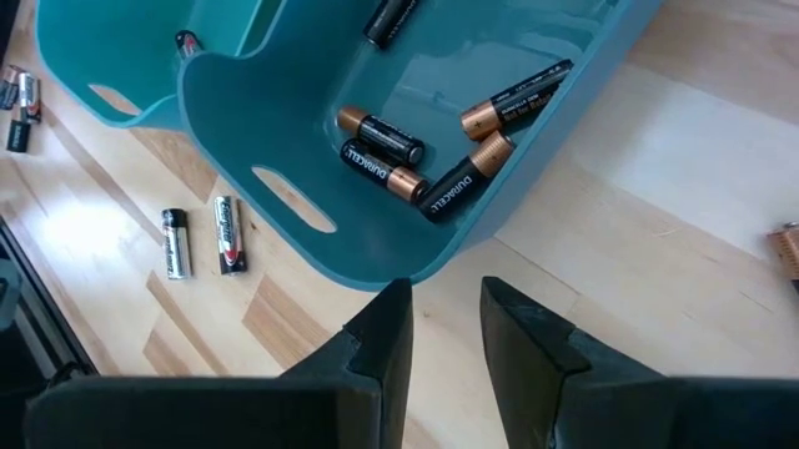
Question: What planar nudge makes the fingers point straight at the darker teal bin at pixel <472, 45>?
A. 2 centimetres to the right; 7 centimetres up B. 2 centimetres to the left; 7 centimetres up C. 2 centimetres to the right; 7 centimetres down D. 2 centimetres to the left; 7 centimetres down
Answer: A

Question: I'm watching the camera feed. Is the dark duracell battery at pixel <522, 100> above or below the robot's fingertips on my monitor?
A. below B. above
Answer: B

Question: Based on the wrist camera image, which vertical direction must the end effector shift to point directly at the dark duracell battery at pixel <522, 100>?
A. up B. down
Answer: A

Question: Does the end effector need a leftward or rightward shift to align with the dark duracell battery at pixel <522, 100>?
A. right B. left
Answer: A

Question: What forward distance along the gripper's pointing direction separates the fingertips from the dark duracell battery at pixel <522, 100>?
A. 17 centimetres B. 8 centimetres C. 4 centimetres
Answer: B

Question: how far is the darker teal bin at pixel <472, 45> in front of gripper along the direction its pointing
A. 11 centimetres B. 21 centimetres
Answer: A

